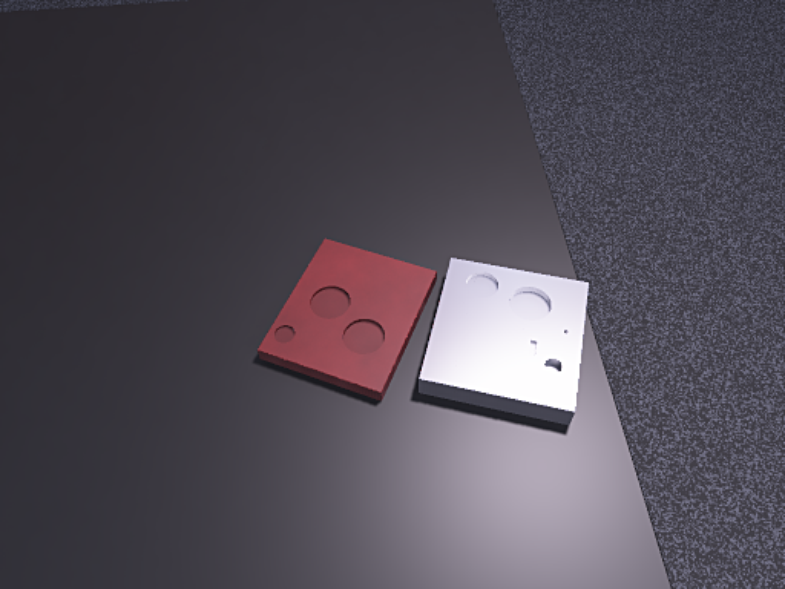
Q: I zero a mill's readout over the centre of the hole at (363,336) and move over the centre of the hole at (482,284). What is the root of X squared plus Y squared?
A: ~5.1 inches
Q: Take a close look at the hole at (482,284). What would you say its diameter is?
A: ~1.3 inches
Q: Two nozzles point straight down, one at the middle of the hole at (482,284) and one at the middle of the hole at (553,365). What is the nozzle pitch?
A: ~4.3 inches
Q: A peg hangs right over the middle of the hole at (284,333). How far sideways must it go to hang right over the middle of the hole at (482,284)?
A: ~7.9 inches
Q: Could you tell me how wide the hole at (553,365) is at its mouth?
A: ~0.6 inches
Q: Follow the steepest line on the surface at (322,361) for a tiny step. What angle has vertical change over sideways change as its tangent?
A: ~0°
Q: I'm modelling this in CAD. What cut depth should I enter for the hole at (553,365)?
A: ~0.4 inches
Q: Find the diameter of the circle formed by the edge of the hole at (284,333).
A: ~0.8 inches
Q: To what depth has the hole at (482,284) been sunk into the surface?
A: ~0.2 inches
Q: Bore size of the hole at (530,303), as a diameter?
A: ~1.6 inches
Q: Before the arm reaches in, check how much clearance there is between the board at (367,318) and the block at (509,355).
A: ~0.5 inches
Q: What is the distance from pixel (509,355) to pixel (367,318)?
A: ~5.6 inches
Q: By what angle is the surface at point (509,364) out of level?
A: ~0°
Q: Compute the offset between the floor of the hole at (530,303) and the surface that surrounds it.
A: ~0.3 inches
